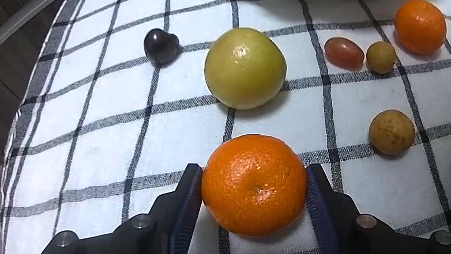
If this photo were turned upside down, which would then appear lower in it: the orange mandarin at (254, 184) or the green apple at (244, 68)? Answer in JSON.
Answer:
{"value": "the green apple"}
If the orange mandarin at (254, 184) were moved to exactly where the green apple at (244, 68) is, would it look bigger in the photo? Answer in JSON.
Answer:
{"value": "no"}
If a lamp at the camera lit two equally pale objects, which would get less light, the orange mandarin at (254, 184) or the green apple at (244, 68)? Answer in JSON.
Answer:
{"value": "the green apple"}
